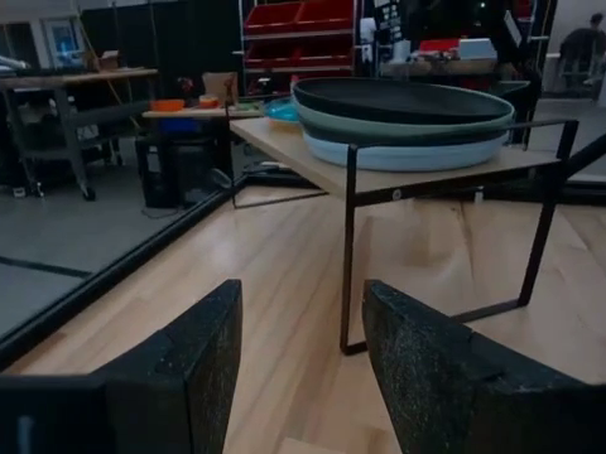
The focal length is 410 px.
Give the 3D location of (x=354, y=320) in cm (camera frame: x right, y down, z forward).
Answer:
(4.8, 9.1, 39.7)

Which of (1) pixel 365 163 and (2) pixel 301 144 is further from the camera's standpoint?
(2) pixel 301 144

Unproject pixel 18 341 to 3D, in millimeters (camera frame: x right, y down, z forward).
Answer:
(-264, 106, 355)

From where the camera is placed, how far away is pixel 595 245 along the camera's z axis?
0.55 m

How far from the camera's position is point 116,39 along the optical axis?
3757 mm

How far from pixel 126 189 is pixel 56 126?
779mm

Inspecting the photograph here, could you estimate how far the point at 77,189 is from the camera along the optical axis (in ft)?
11.74

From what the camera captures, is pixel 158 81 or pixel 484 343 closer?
pixel 484 343

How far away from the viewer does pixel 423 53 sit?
100.51 inches

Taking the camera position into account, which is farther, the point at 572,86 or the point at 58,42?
the point at 572,86

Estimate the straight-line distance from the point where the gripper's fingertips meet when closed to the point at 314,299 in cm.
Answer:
33.3

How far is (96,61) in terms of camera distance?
11.272 ft

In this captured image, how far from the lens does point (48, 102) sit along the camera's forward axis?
339.0cm

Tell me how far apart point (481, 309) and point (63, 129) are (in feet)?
11.81

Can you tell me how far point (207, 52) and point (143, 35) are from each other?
604 millimetres

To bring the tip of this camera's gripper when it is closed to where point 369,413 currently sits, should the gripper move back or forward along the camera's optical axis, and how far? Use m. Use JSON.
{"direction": "forward", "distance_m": 0.186}

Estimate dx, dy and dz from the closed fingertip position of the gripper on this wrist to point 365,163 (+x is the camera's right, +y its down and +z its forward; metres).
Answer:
(0.047, -0.071, 0.220)

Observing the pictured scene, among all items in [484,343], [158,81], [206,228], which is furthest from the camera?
[158,81]

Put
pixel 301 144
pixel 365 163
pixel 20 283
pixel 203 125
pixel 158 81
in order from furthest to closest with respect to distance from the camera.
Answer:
pixel 158 81
pixel 203 125
pixel 20 283
pixel 301 144
pixel 365 163

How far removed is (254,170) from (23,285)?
188.8cm

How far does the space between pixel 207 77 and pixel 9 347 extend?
3.13 m

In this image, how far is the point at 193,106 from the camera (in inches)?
120.00

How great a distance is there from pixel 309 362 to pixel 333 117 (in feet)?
0.67

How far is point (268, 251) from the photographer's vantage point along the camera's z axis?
1.799 ft

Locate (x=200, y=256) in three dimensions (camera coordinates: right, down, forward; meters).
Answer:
(-0.137, 0.040, 0.536)

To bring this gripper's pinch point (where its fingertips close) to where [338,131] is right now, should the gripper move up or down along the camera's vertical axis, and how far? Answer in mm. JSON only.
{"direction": "up", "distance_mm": 99}

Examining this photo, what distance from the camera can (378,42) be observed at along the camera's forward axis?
2415 millimetres
